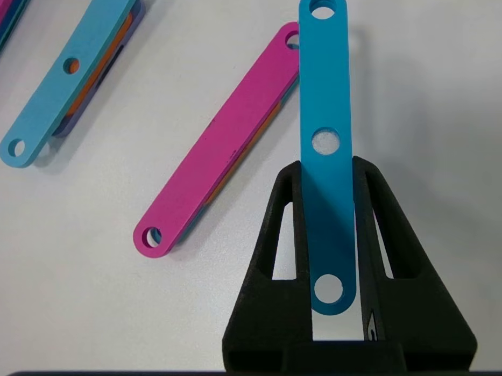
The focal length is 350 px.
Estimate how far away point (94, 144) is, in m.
0.182
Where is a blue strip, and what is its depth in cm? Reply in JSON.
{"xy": [326, 150], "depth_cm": 12.7}
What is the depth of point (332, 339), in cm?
15.3
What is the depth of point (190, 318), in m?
0.162
